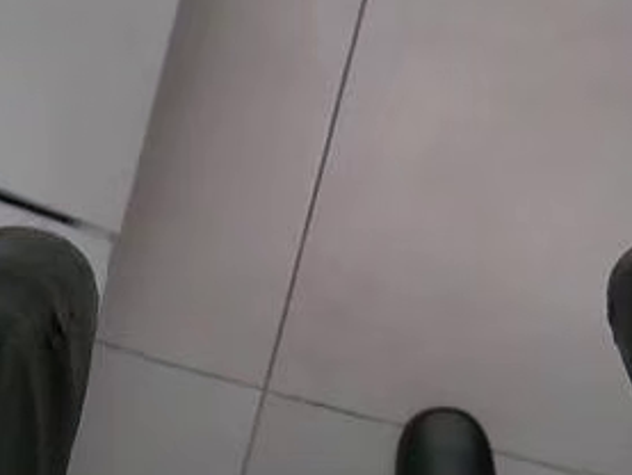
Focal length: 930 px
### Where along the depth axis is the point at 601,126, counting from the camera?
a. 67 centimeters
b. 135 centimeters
a.

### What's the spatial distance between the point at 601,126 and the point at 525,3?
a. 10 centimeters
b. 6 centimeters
a.

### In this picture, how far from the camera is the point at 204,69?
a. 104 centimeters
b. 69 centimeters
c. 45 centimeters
b.

